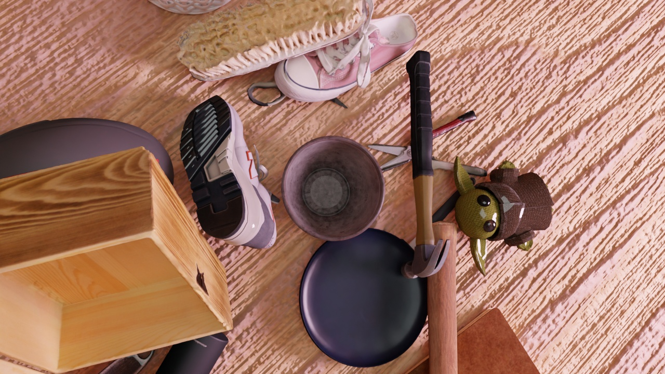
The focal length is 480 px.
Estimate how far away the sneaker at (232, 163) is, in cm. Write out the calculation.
Opposite edges: (209, 98), (264, 248)
True size across the view ~ 21.8 cm
Size in pixels = sqrt((264 - 209)**2 + (248 - 98)**2) = 160 px
Depth = focal length * true size / size in pixels = 480 * 21.8 / 160 = 65.4 cm
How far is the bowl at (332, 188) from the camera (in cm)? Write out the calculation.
Opposite edges: (332, 136), (332, 241)
True size across the view ~ 15.1 cm
Size in pixels = 241 - 136 = 105 px
Depth = focal length * true size / size in pixels = 480 * 15.1 / 105 = 69.0 cm
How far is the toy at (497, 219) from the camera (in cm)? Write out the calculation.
Opposite edges: (456, 157), (484, 275)
True size across the view ~ 18.3 cm
Size in pixels = sqrt((484 - 456)**2 + (275 - 157)**2) = 121 px
Depth = focal length * true size / size in pixels = 480 * 18.3 / 121 = 72.6 cm
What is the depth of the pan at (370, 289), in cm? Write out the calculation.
Opposite edges: (369, 227), (369, 366)
True size across the view ~ 20.9 cm
Size in pixels = 366 - 227 = 139 px
Depth = focal length * true size / size in pixels = 480 * 20.9 / 139 = 72.2 cm
